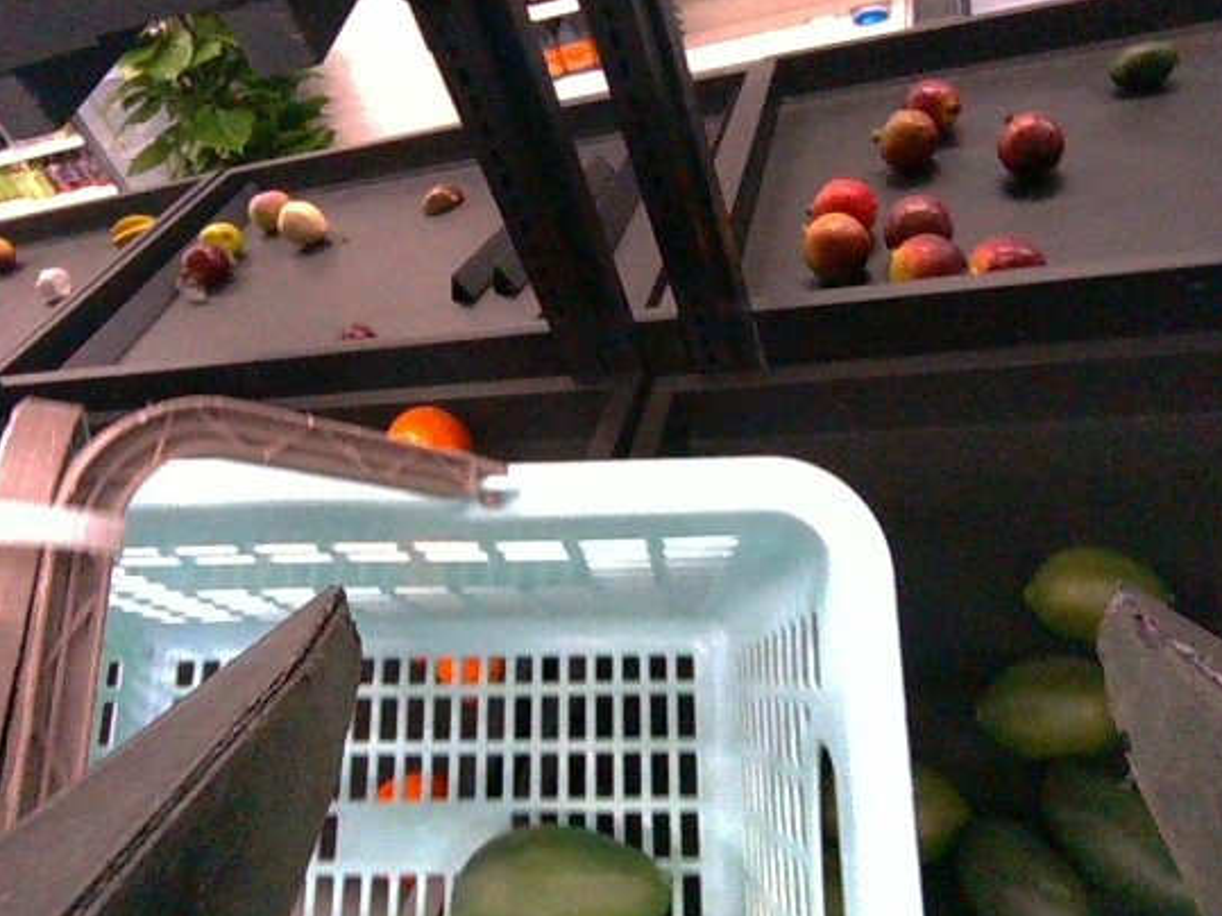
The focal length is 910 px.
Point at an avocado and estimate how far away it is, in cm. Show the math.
Location: (561, 883)
Endpoints: (454, 879), (672, 879)
Span in the image = 672 - 454 = 218 px
True span ≈ 10.2 cm
Distance from the camera = focal length × true span / span in the image = 910 × 10.2 / 218 = 42.6 cm
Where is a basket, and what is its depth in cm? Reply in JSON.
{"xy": [590, 497], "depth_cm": 28.8}
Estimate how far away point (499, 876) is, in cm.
41.0
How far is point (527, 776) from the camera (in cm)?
46.3
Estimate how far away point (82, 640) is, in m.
0.184
